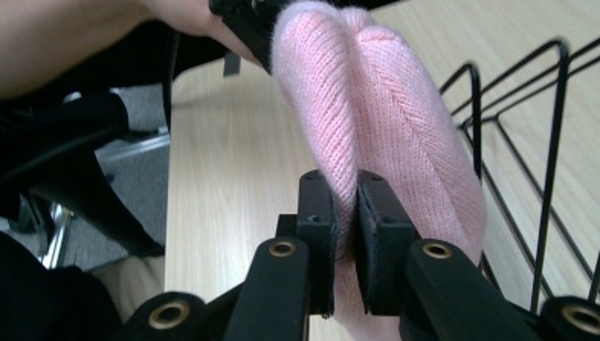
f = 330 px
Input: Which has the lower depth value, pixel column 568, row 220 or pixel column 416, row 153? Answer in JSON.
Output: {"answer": "pixel column 416, row 153"}
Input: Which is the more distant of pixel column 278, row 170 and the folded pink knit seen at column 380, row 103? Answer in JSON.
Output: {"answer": "pixel column 278, row 170"}
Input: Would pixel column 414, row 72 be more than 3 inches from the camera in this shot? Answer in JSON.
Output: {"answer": true}
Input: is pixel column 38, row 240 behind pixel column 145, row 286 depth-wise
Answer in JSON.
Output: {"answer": true}
